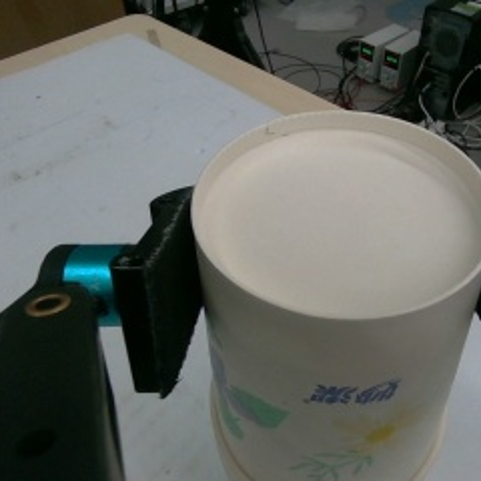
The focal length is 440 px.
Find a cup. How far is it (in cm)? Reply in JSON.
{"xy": [347, 215], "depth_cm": 8.9}
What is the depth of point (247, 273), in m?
0.080
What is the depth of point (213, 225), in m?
0.088
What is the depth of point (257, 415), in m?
0.093
